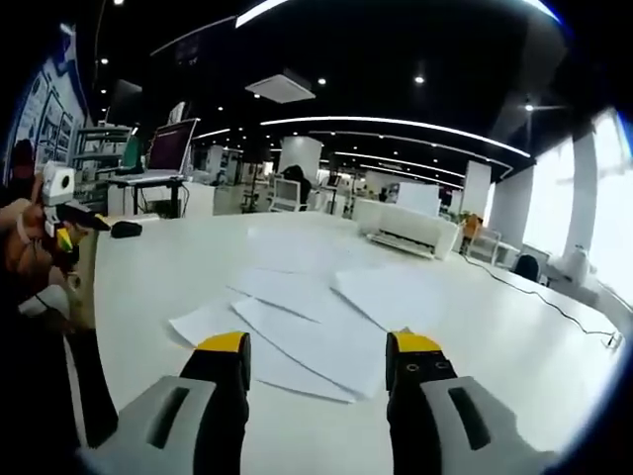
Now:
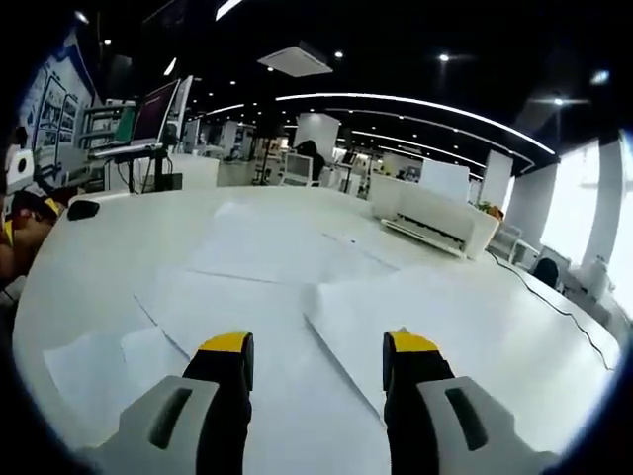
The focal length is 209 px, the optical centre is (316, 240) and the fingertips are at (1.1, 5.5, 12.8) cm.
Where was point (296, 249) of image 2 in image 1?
[300, 263]
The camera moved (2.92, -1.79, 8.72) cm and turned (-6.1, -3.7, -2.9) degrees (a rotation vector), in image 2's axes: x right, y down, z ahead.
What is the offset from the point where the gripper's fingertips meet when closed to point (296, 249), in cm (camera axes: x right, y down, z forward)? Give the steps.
Match in image 1: (300, 263)
Lens distortion: small
Without the rotation = (300, 263) rotated by (6.1, 3.7, 2.9) degrees = (313, 240)
Parallax in x = 313 - 296 = 17 px
Pixels from centre = 313 - 316 = -3 px
Depth = (focal length * move right - pixels from centre * move ahead) / parallax = (209 * 2.92 - (-3) * 8.72) / 17 = (610.28 - (-26.16)) / 17 = 636.44 / 17 = 37.4 cm
Right of the camera ~ -3.7 cm
Down from the camera ~ 1.7 cm
Offset = (right, down, depth) - fingertips = (-3.7, 1.7, 37.4) - (1.1, 5.5, 12.8) = (-4.8, -3.8, 24.6) cm
Would closing now pinch that exact spot? no
